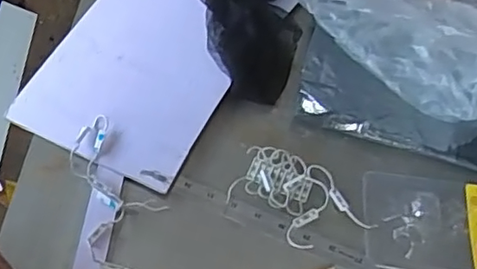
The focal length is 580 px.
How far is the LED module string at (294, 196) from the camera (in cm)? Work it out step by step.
Endpoints: (248, 148), (367, 230)
Actual span ~ 14.2 cm
Span in the image = sqrt((367 - 248)**2 + (230 - 148)**2) = 145 px
Depth = focal length * actual span / span in the image = 580 * 14.2 / 145 = 56.8 cm
